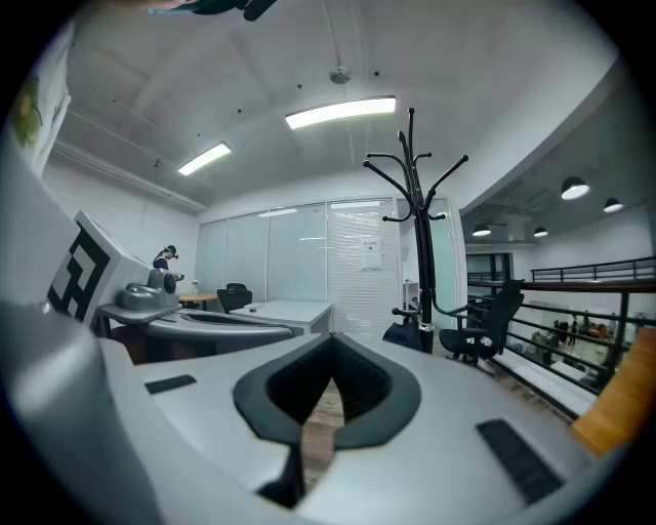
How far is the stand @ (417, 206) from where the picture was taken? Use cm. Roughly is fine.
roughly 46 cm
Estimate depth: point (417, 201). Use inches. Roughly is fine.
roughly 18 in
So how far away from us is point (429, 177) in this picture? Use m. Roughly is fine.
roughly 2.11 m
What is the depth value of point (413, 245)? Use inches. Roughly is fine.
roughly 140 in
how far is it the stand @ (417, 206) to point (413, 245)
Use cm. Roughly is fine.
roughly 357 cm
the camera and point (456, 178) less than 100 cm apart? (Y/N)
N
